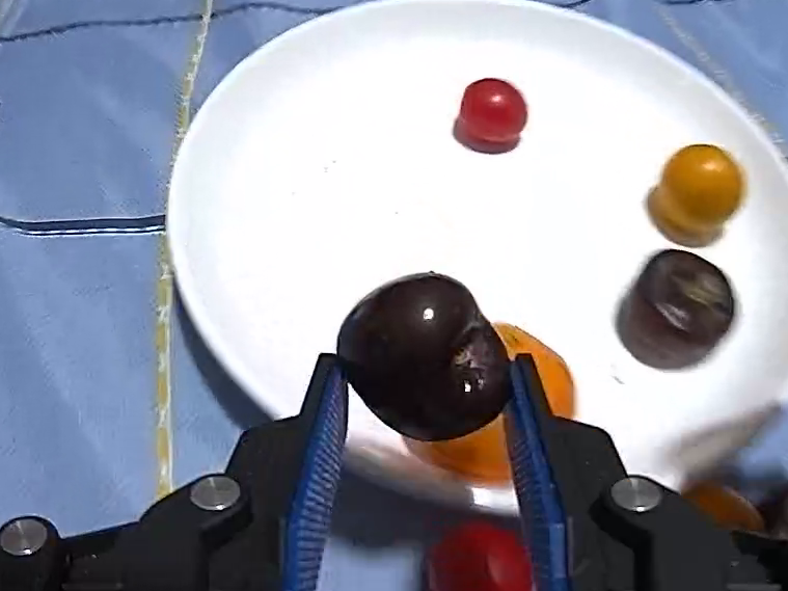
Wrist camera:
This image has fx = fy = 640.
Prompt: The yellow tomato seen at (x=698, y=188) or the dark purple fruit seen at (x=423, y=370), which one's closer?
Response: The dark purple fruit

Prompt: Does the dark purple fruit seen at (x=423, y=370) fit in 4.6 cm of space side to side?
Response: Yes

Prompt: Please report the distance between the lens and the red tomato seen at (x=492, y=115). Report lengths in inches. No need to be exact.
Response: Approx. 11 in

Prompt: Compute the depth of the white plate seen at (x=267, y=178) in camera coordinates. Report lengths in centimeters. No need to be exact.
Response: Approx. 25 cm

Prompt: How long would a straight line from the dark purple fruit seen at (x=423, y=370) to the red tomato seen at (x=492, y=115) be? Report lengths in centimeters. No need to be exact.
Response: Approx. 18 cm

